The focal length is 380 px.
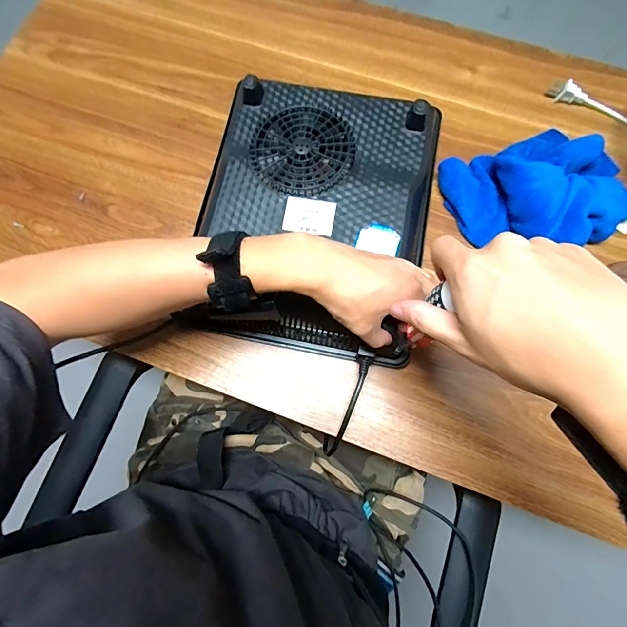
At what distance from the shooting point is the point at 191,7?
0.576 metres

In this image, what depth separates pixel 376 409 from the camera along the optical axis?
42.3cm

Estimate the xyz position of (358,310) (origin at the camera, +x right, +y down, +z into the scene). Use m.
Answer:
(0.038, -0.003, 0.325)

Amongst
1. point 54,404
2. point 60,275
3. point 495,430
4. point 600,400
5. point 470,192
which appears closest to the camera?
point 600,400

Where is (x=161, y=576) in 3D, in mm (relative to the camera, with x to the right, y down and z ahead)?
(-99, 172, 249)

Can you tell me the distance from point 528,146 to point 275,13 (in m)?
0.418

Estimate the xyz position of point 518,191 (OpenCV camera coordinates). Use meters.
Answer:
(0.225, -0.134, 0.419)

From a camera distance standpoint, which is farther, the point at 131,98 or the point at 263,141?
the point at 131,98

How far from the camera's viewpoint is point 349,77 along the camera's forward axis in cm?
54.3

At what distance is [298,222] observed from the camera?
0.427 m

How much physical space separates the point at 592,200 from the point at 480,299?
315 mm

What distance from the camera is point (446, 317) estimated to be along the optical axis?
0.238m

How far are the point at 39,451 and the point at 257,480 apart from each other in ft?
0.851

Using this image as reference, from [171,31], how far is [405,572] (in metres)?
0.882

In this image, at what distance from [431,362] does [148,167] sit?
17.46 inches

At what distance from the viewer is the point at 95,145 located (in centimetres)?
52.0

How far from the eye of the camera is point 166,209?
492 millimetres

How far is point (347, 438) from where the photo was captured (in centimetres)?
41.8

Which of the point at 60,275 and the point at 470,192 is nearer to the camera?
the point at 60,275

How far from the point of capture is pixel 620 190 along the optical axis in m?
0.451

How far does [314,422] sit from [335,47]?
525 millimetres

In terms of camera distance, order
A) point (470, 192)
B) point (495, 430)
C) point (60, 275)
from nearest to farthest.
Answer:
point (60, 275) → point (495, 430) → point (470, 192)
